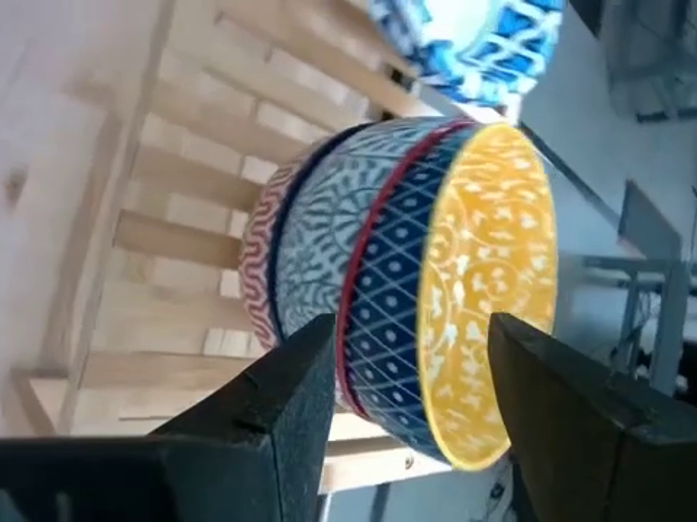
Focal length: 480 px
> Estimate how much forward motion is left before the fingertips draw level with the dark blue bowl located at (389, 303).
2.3 cm
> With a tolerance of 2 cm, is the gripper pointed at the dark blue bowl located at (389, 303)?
Yes
